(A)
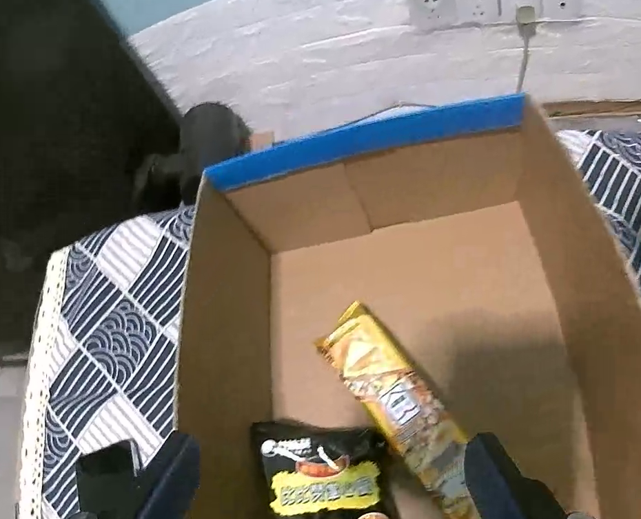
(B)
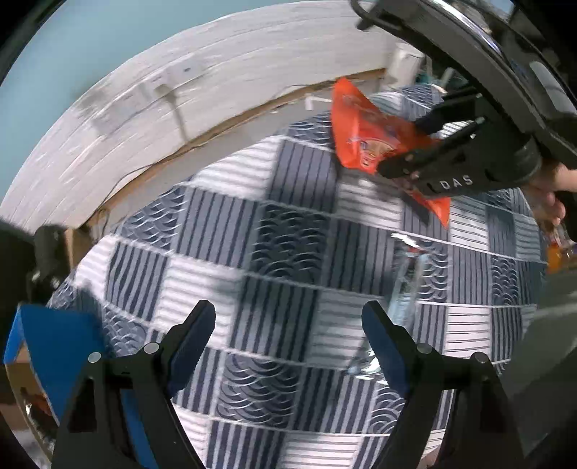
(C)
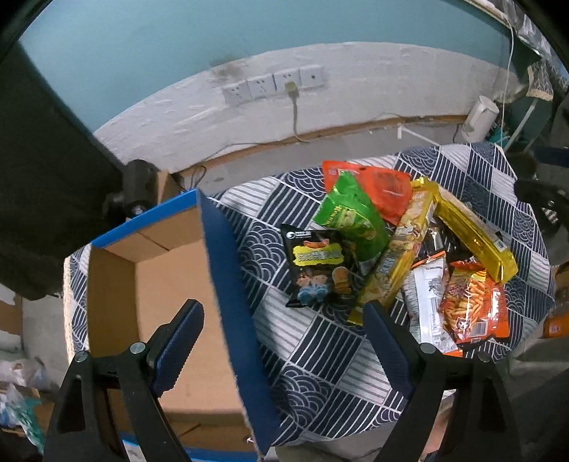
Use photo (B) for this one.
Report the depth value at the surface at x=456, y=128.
Looks like 9 inches.
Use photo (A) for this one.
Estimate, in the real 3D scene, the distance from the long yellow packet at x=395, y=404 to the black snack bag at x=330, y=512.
It comes to 3 inches.
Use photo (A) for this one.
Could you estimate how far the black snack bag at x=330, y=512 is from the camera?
Approximately 8 inches.
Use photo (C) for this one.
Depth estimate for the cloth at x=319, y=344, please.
10 inches from the camera.
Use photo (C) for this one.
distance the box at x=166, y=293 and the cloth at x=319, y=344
Around 10 inches, point to point.
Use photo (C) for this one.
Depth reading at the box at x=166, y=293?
Maybe 13 inches.
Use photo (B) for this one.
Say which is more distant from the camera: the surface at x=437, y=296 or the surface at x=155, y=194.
The surface at x=155, y=194 is more distant.
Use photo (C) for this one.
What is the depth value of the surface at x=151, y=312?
Around 12 inches.
